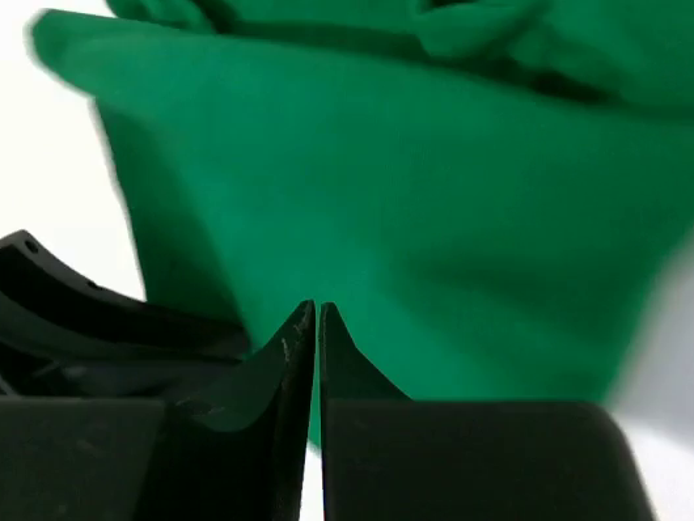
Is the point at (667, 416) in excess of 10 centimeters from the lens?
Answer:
yes
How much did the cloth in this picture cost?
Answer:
I can't tell what the cloth cost from a photo.
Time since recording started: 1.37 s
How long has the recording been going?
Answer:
The recording has been going for 1.37 s.
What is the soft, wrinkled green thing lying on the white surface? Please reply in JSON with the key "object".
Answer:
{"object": "a piece of green cloth, possibly a garment"}
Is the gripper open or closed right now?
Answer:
The gripper looks closed, or very nearly so, with its two dark fingertips almost touching.
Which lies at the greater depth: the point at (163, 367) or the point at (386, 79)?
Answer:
I'd go with the point at (163, 367).
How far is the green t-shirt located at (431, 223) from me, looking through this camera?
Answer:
About 15.5 centimeters from the camera.
